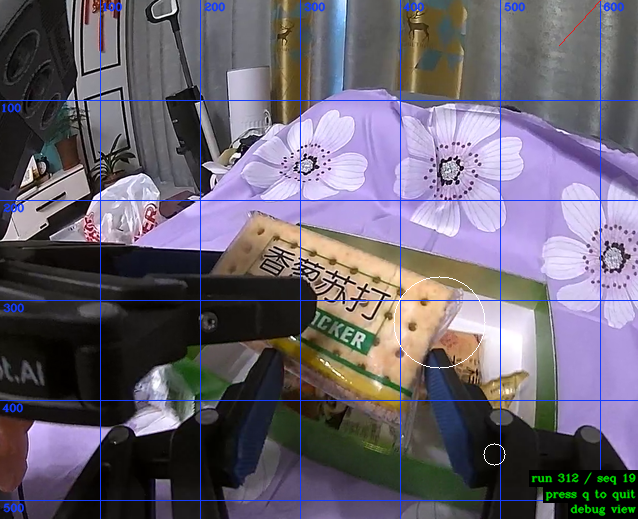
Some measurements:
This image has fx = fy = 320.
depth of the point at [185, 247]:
44.2 cm
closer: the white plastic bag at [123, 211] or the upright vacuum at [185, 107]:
The white plastic bag
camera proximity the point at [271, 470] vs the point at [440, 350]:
The point at [440, 350]
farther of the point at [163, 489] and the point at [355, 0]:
The point at [355, 0]
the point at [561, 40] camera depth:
50.0 cm
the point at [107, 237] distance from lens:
68.7 cm
